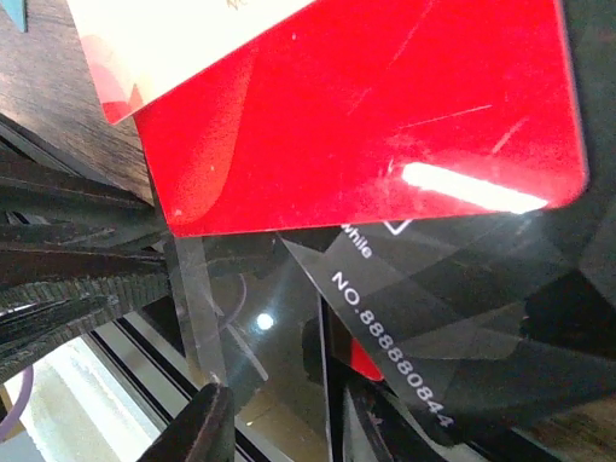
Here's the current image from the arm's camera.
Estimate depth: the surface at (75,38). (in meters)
0.118
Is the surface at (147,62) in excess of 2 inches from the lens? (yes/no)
yes
